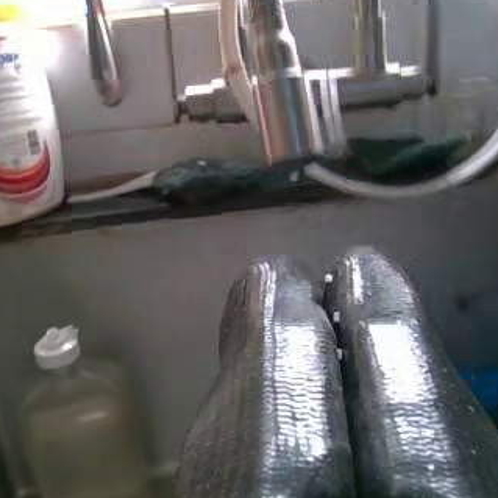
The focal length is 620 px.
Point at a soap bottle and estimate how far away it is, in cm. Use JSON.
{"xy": [78, 417], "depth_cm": 43.0}
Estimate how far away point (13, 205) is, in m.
0.434
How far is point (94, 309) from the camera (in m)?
0.459
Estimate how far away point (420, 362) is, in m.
0.067
